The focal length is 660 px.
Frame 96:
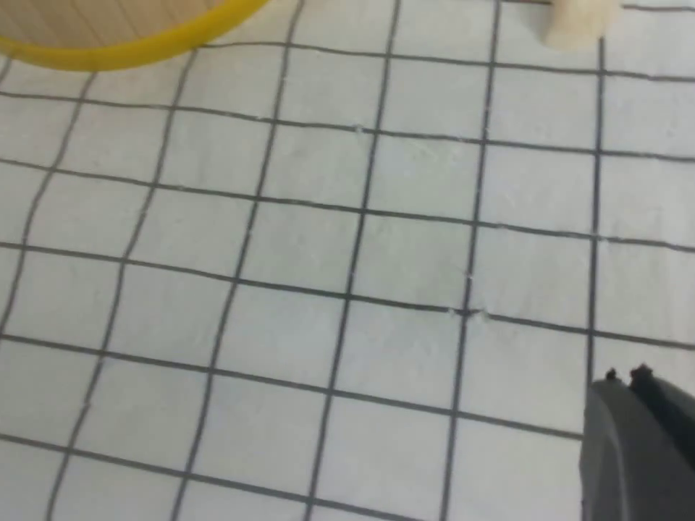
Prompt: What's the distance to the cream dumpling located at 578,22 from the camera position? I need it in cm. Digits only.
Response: 30.6

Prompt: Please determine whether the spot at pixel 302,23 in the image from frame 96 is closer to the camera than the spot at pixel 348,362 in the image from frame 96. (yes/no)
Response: No

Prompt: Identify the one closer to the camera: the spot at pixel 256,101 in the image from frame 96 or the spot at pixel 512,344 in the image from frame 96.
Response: spot at pixel 512,344 in the image from frame 96

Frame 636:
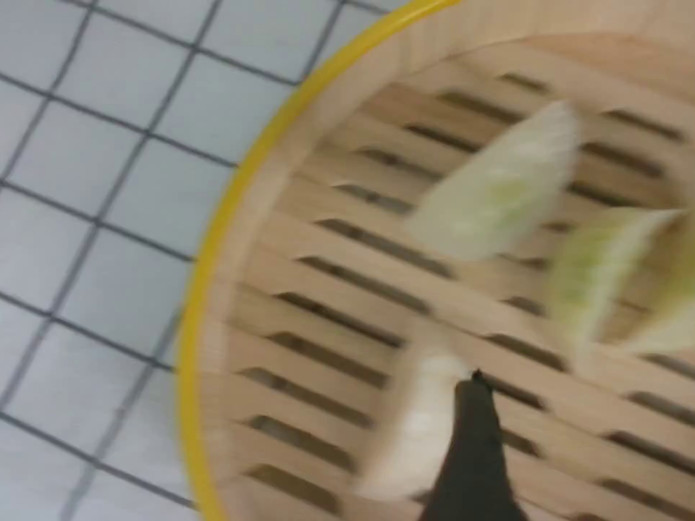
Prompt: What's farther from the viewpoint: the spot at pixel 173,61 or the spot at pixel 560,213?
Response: spot at pixel 173,61

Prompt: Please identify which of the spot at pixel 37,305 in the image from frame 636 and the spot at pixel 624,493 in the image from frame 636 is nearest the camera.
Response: spot at pixel 624,493 in the image from frame 636

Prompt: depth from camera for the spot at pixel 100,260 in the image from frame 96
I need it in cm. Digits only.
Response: 29.0

